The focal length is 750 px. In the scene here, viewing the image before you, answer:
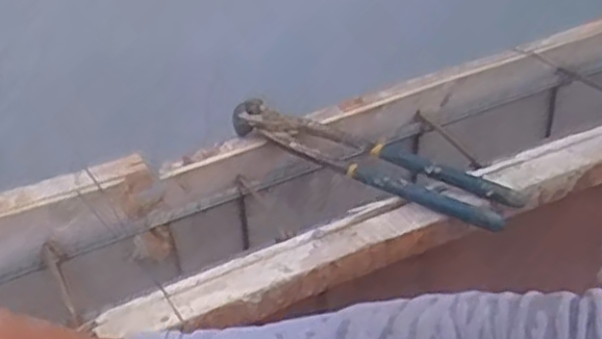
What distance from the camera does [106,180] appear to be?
547 mm

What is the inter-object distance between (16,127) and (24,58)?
0.116m

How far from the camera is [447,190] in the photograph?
507 millimetres

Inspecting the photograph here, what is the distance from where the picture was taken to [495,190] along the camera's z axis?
1.589ft

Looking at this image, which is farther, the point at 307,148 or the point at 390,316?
the point at 307,148

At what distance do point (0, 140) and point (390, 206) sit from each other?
3.022 ft

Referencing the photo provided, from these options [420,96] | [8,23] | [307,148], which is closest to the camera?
[307,148]

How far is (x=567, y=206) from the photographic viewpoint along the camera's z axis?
60.1 centimetres

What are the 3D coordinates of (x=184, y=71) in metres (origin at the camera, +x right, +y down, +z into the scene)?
(-0.206, -0.174, 1.322)

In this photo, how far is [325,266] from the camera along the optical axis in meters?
0.461

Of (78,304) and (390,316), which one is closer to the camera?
(390,316)

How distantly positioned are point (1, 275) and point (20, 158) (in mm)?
780

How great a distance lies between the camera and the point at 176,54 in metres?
1.315

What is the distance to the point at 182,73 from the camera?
1.321 metres

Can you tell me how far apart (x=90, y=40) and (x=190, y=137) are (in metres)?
0.243

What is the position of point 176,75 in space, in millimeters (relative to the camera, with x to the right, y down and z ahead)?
(-220, -166, 1318)

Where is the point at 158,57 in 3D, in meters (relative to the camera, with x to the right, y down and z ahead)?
(-0.248, -0.195, 1.299)

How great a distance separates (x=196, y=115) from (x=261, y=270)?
0.913 m

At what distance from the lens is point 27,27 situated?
119.3 cm

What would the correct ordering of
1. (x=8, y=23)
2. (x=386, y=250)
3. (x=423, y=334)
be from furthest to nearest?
1. (x=8, y=23)
2. (x=386, y=250)
3. (x=423, y=334)

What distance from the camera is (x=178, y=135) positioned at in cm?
134.5

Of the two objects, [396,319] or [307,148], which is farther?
[307,148]

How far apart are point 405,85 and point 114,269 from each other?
280 mm
